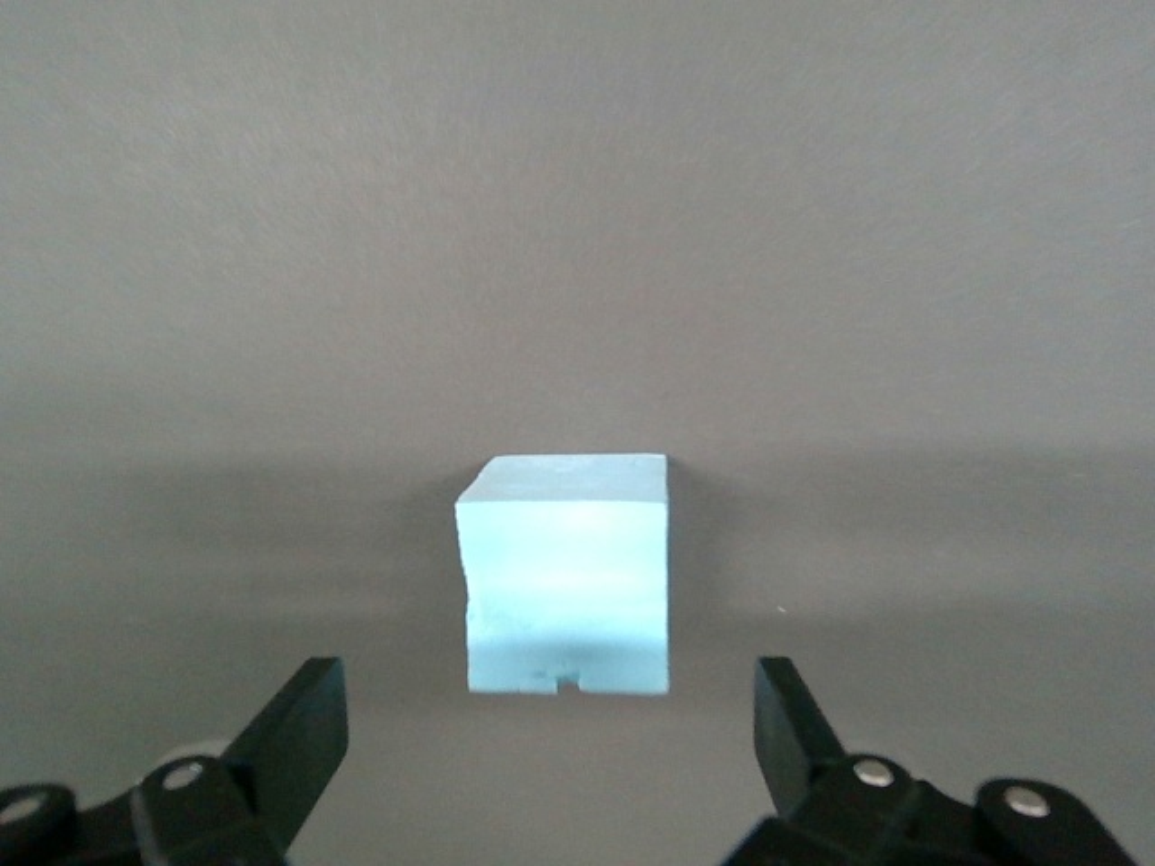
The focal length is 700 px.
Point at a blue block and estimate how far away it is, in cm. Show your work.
Position in the image: (560, 531)
Opposite edges: (467, 575), (667, 573)
Apparent span = √((667 − 467)² + (575 − 573)²) = 200 px
Physical span ≈ 5.8 cm
Distance from the camera = focal length × physical span / apparent span = 700 × 5.8 / 200 = 20.3 cm
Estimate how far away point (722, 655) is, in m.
0.269
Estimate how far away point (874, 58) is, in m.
0.225
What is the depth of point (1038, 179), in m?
0.229
